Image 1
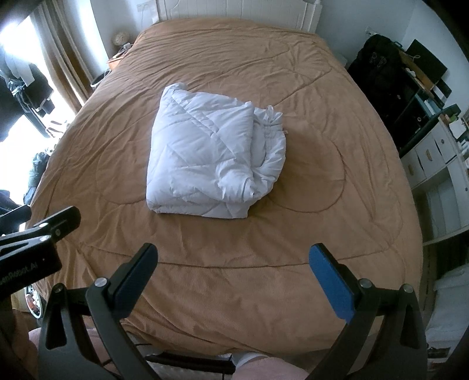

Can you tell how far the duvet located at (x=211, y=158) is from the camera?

34.5 centimetres

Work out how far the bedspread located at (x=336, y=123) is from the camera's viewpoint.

52.8 centimetres

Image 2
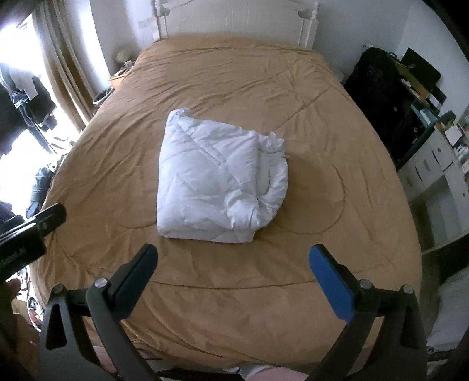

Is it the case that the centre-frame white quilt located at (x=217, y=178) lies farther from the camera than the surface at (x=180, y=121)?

nope

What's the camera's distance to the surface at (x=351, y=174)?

51.5 centimetres

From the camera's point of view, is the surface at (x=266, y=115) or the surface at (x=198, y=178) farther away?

the surface at (x=266, y=115)

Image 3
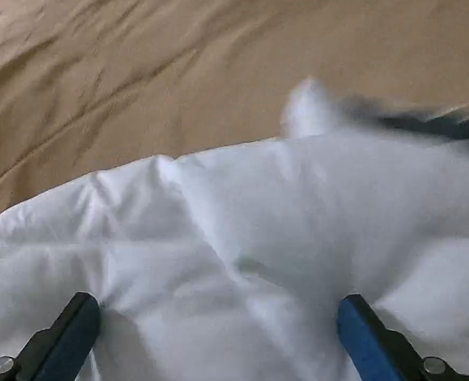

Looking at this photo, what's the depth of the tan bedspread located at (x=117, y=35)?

32.0 centimetres

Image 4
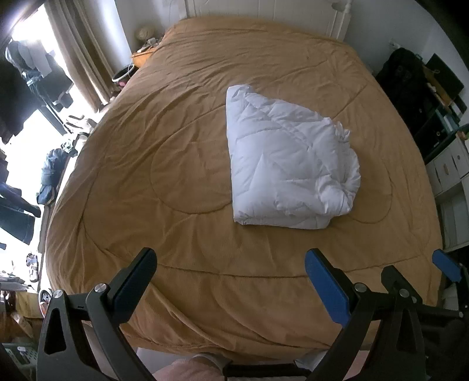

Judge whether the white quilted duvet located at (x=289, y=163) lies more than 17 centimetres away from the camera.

yep

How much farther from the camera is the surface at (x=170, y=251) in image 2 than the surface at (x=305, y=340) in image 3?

30.5 centimetres

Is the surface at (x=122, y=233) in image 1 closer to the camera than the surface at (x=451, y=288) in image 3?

nope

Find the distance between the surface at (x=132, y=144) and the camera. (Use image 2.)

56.2 centimetres

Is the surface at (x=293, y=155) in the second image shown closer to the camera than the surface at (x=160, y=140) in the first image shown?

nope

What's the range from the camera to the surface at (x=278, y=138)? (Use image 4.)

35.9 centimetres

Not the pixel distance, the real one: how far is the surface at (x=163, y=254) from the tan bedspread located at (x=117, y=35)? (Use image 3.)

30.1 centimetres

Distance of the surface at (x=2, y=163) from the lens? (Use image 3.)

21.4 centimetres

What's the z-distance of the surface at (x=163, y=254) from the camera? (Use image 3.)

11.7 centimetres

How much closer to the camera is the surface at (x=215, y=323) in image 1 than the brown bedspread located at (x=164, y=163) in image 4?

16.6 centimetres

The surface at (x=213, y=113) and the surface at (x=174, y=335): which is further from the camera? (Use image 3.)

the surface at (x=213, y=113)

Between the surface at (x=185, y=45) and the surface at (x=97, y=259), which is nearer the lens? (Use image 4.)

the surface at (x=97, y=259)

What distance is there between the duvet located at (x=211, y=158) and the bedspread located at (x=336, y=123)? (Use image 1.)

48.0 centimetres

